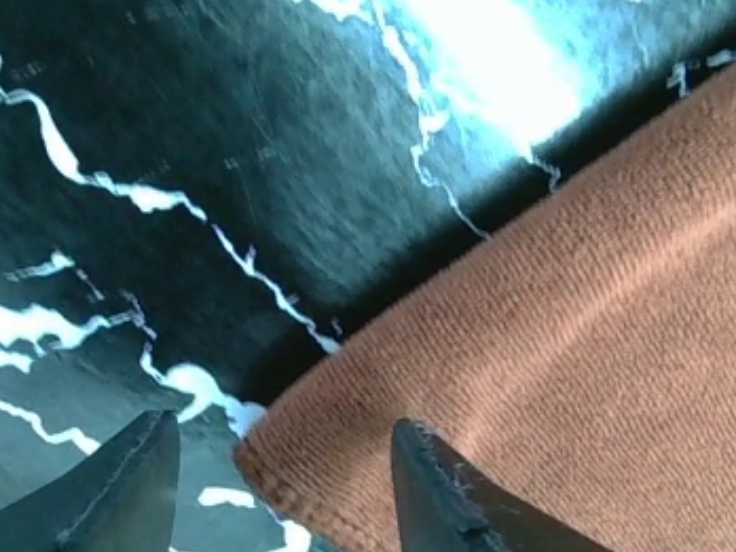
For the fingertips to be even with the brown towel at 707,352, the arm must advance 2.5 cm.
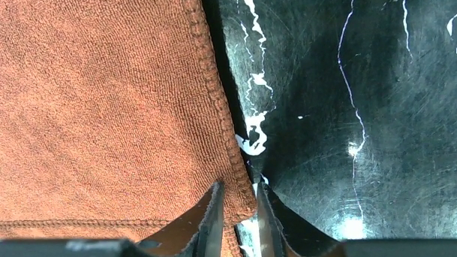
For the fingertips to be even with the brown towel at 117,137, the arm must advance 2.2 cm.
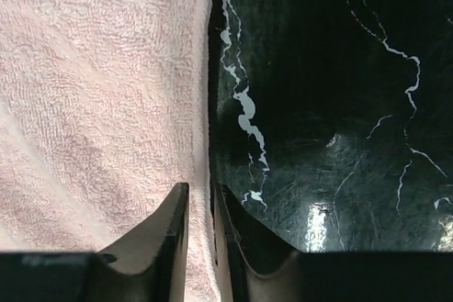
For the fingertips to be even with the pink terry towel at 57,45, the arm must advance 3.6 cm.
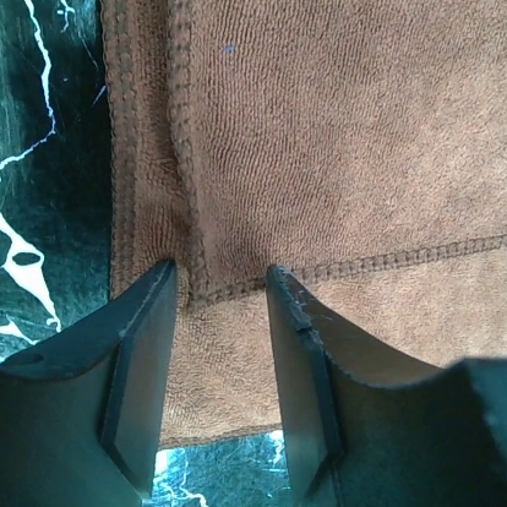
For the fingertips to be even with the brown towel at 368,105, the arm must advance 4.2 cm.
